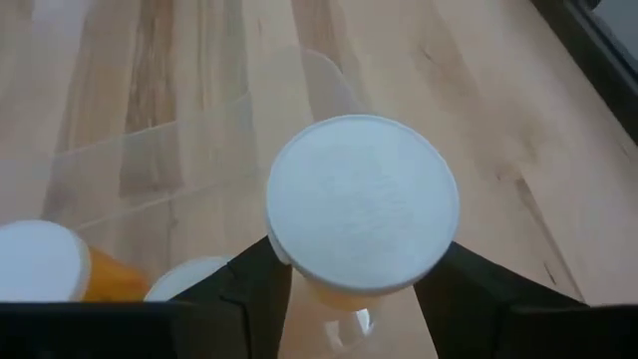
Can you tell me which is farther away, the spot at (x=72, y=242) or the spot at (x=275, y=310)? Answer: The spot at (x=72, y=242).
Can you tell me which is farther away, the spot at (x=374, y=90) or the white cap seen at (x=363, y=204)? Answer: The spot at (x=374, y=90).
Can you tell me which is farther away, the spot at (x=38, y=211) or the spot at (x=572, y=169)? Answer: The spot at (x=572, y=169).
